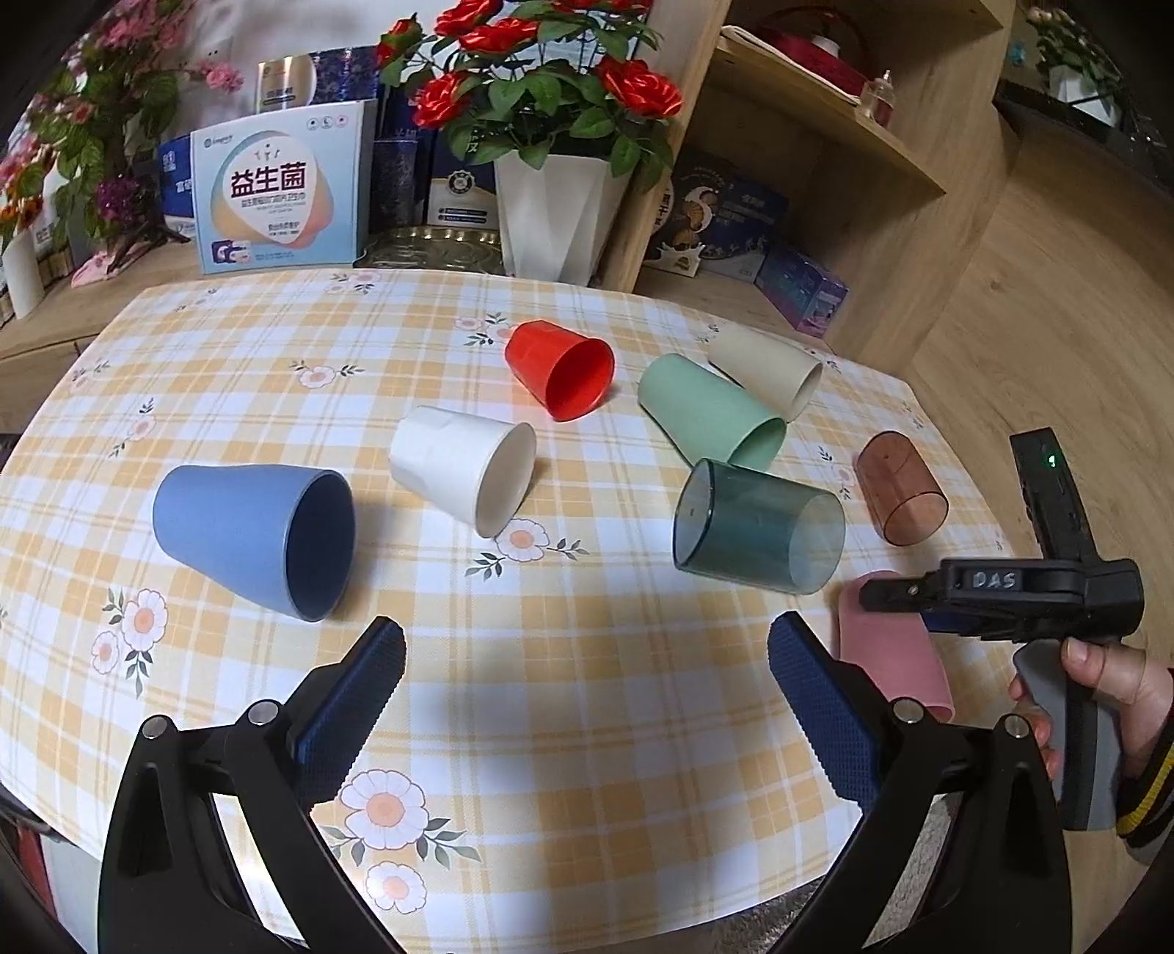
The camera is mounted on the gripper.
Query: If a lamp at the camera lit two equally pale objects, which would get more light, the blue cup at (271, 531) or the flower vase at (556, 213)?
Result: The blue cup
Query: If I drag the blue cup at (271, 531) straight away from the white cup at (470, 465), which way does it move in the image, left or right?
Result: Left
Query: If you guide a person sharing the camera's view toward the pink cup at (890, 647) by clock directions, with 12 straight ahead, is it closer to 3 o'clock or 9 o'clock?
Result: 3 o'clock
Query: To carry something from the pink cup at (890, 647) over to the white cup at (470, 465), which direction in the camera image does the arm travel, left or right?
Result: Left
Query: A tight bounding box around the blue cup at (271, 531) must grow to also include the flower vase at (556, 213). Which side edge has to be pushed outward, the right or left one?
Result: Right
